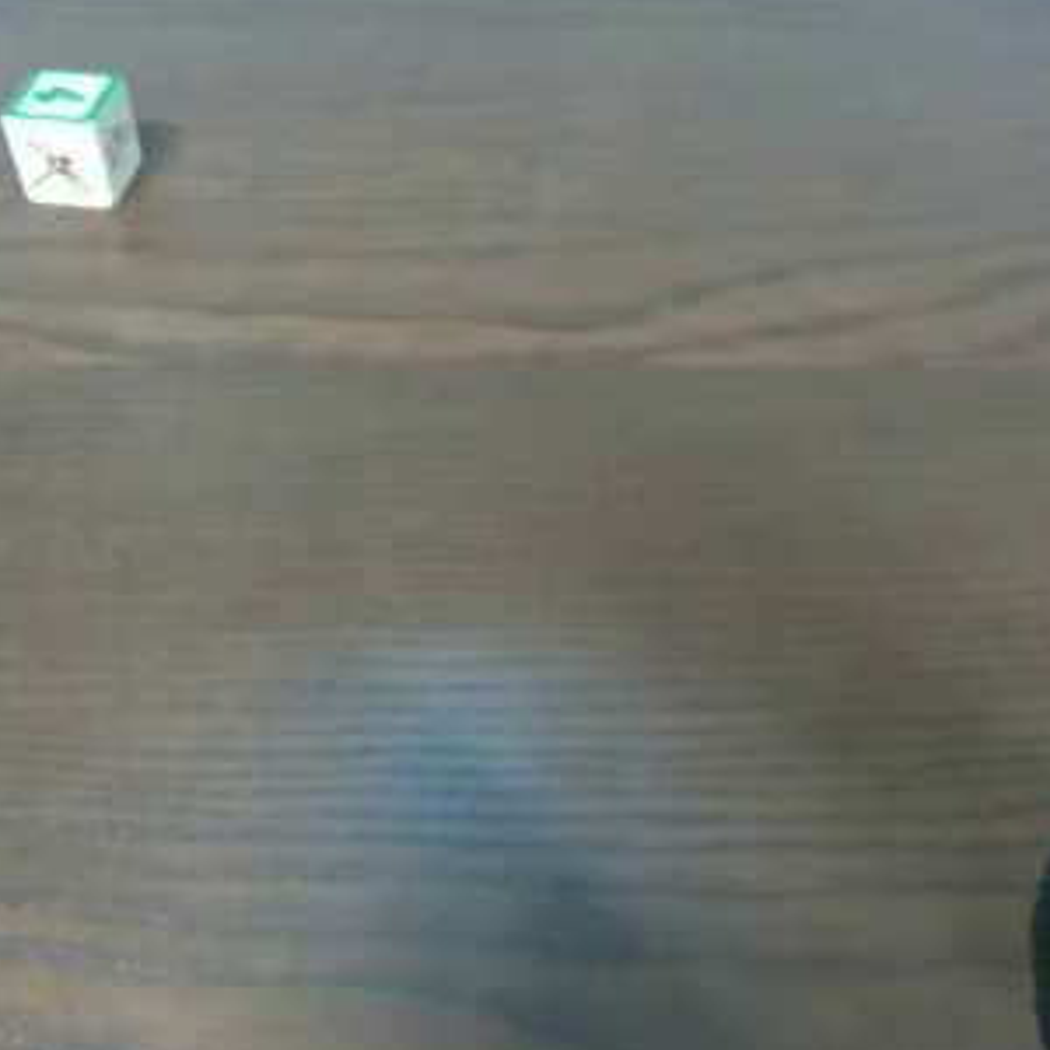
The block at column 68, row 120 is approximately 3.8 cm in width.
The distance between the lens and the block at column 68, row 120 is 33.4 cm.
